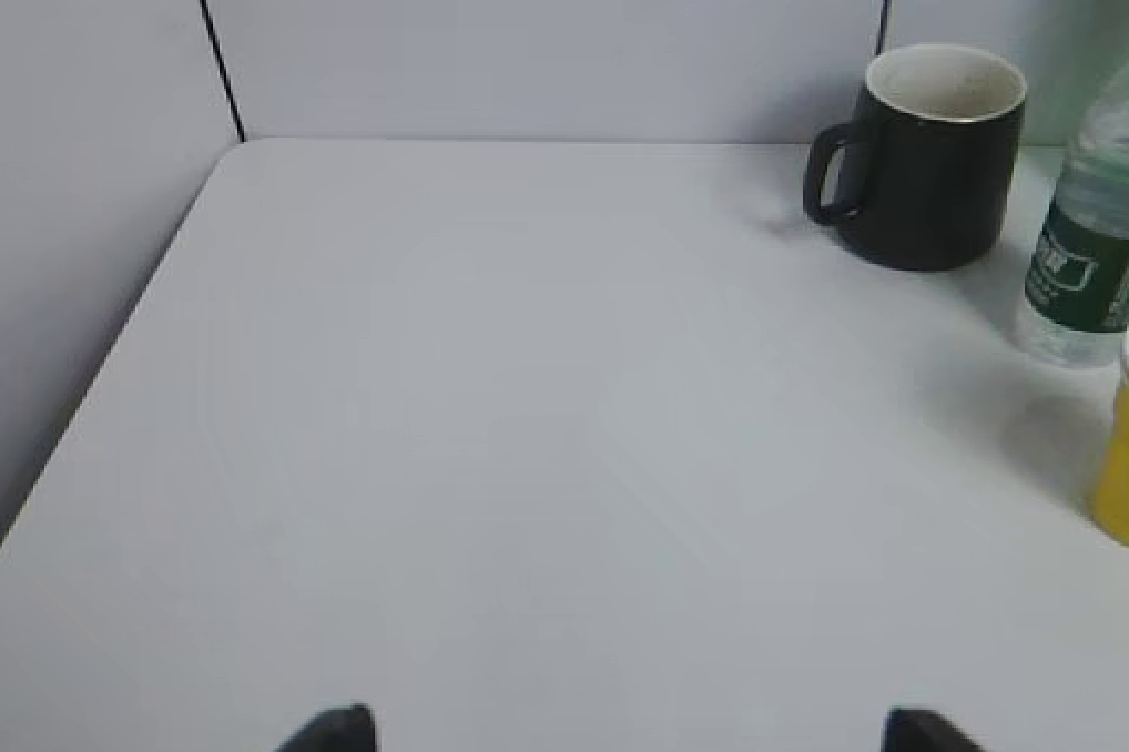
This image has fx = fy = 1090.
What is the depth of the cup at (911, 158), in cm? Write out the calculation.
Real span ≈ 11.8 cm
Opposite edges: (890, 264), (934, 44)
Apparent span = √((934 - 890)² + (264 - 44)²) = 224 px
Distance from the camera = focal length × real span / apparent span = 1090 × 11.8 / 224 = 57.4 cm
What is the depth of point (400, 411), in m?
0.51
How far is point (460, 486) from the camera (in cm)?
48.0
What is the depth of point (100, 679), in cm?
41.1
